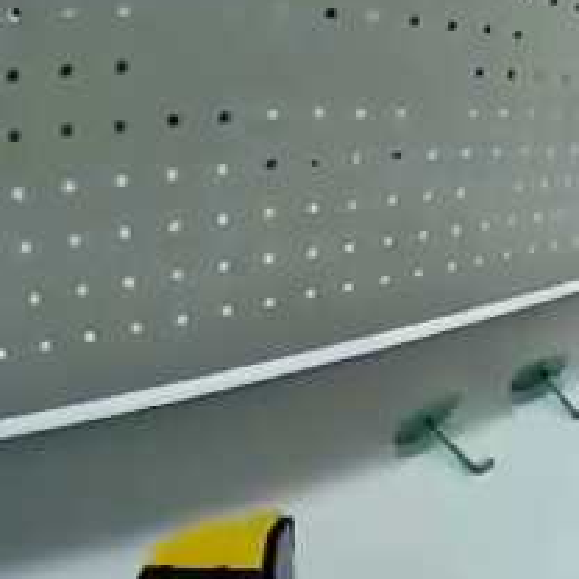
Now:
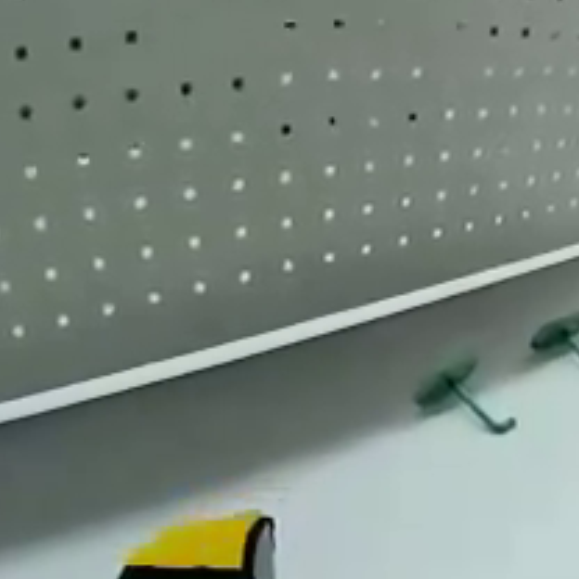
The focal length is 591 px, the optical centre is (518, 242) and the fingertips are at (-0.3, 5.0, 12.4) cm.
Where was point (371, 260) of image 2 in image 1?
[352, 297]
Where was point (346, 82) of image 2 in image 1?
[331, 119]
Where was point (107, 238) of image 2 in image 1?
[91, 265]
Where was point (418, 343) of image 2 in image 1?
[398, 382]
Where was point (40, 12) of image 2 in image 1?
[33, 36]
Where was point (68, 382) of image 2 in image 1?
[48, 407]
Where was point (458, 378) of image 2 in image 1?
[437, 418]
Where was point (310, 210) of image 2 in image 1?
[293, 246]
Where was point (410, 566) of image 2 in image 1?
out of view
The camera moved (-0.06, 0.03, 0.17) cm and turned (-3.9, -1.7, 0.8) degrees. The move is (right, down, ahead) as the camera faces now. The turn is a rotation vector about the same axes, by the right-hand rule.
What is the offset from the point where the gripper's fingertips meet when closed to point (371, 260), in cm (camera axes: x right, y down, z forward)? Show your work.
Same point in image 1: (352, 297)
Lens distortion: small
Without the rotation = (352, 297) rotated by (3.9, 1.7, -0.8) degrees = (372, 259)
Disparity in x = 372 - 371 = 1 px, too small to triangulate
Depth by eye: about 34.7 cm
Right of the camera: about -8.8 cm
Down from the camera: about 1.0 cm
Offset = (right, down, depth) - fingertips = (-8.8, 1.0, 34.7) - (-0.3, 5.0, 12.4) = (-8.5, -4.0, 22.3) cm
If I closed now, would that point be between the fingertips? no
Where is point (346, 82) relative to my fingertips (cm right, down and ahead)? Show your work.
Same point in image 1: (331, 119)
Lens distortion: too large to triangulate
Depth by eye: about 28.7 cm
Right of the camera: about -8.9 cm
Down from the camera: about -8.3 cm
Offset = (right, down, depth) - fingertips = (-8.9, -8.3, 28.7) - (-0.3, 5.0, 12.4) = (-8.6, -13.3, 16.3) cm
If I closed now, would that point be between the fingertips? no
